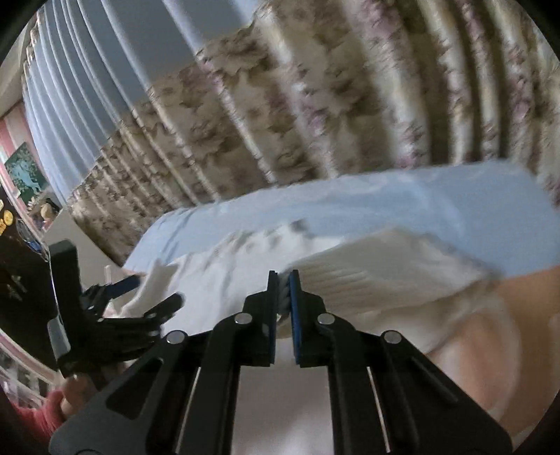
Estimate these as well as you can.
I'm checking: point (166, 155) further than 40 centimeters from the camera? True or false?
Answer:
true
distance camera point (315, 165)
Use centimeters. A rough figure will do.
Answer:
The estimated depth of point (315, 165) from the camera is 69 centimeters.
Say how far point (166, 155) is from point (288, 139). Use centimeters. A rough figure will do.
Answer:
As the crow flies, point (166, 155) to point (288, 139) is 47 centimeters.
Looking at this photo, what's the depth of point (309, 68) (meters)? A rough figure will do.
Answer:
The distance between the lens and point (309, 68) is 0.37 meters.
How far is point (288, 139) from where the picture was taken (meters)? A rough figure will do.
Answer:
Seen from the camera, point (288, 139) lies at a depth of 0.63 meters.
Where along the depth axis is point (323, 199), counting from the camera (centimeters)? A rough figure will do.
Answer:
Seen from the camera, point (323, 199) lies at a depth of 38 centimeters.
